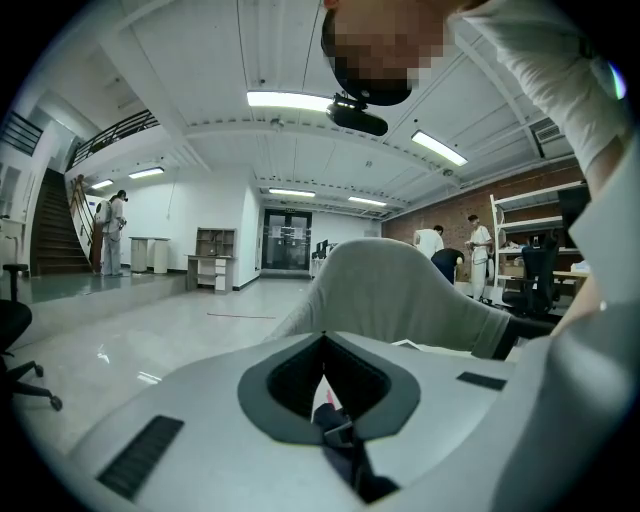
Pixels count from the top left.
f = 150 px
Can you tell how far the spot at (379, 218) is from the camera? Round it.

4.9 m.

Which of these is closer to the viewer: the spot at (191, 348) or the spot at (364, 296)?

The spot at (364, 296).

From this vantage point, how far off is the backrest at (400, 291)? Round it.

0.3 m.

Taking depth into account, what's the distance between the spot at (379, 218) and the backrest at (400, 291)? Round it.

5.1 m.

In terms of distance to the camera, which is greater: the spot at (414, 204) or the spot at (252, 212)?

The spot at (414, 204).

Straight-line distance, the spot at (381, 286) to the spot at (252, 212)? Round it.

4.0 m.

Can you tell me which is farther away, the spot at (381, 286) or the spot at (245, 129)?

The spot at (245, 129).

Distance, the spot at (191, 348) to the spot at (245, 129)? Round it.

2.9 m.

